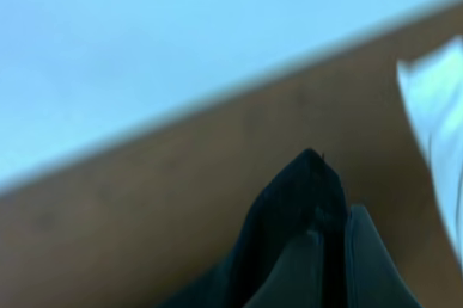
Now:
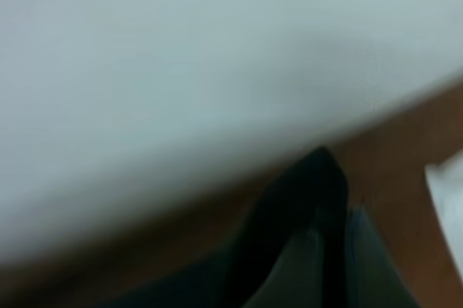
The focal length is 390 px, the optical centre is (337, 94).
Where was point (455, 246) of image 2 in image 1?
[416, 119]
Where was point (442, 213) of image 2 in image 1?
[409, 98]
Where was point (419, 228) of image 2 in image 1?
[390, 109]
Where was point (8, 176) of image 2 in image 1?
[84, 40]
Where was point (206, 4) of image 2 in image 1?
out of view
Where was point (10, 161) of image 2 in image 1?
[87, 27]
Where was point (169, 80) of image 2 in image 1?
out of view
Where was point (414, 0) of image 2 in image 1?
out of view
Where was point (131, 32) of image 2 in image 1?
out of view
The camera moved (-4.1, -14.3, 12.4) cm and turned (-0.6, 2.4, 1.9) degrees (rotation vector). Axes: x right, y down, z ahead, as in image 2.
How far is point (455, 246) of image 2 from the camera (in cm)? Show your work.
Match in image 1: (416, 119)
Lens distortion: small
Corrected for the turn = (416, 119) rotated by (0.6, -2.4, -1.9) degrees = (400, 112)
Shift in y = 112 − 246 = -134 px
Pixels from centre = 112 − 94 = 18 px
Depth = (focal length × move down − pixels from centre × move ahead) ÷ shift = (390 × (-14.3) − 18 × 12.4) ÷ (-134) = (-5577 − 223.2) ÷ (-134) = -5800.2 ÷ (-134) = 43.3 cm
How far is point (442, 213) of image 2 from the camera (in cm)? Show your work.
Match in image 1: (409, 98)
Lens distortion: small
Corrected for the turn = (409, 98) rotated by (0.6, -2.4, -1.9) degrees = (392, 92)
Shift in y = 92 − 213 = -121 px
Pixels from centre = 92 − 94 = -2 px
Depth = (focal length × move down − pixels from centre × move ahead) ÷ shift = (390 × (-14.3) − (-2) × 12.4) ÷ (-121) = (-5577 − (-24.8)) ÷ (-121) = -5552.2 ÷ (-121) = 45.9 cm
